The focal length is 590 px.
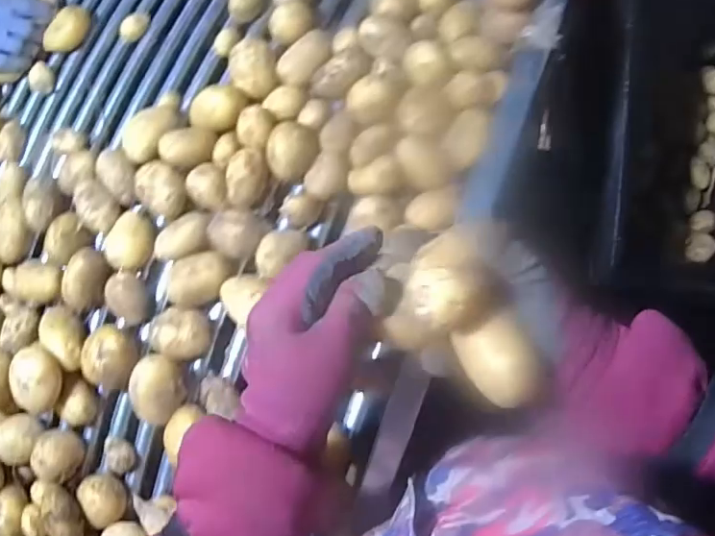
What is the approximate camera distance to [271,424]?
0.338m

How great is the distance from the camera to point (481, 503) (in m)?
0.275

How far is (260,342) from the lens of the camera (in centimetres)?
35.1

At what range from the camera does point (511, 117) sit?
476 mm

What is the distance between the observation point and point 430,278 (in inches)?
13.55

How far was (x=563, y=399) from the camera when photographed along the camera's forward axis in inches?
14.43

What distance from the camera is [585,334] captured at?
364 millimetres

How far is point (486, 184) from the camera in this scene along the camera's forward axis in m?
0.469
